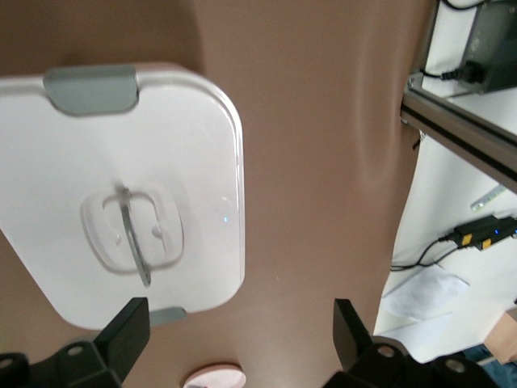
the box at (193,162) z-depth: 30 cm
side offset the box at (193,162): 5 cm left
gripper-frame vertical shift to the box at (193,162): 8 cm up
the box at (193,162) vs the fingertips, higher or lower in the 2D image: higher
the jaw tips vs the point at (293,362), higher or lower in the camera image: higher
